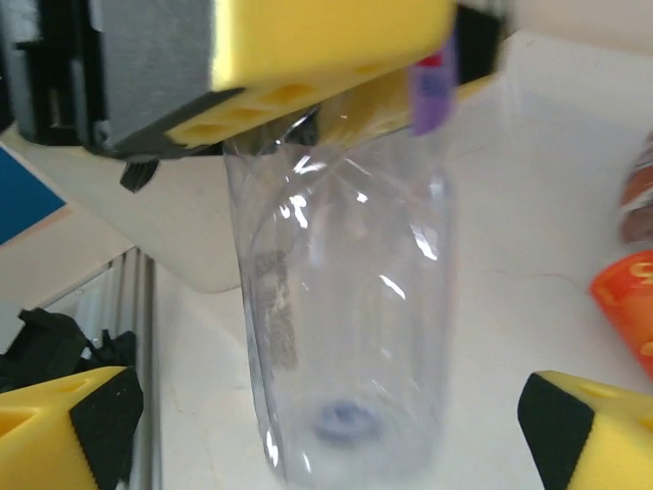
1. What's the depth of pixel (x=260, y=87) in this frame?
About 64 millimetres
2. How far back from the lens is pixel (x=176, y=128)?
About 75 millimetres
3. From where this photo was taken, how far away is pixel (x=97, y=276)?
About 693 millimetres
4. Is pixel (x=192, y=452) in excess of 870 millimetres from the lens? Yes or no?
No
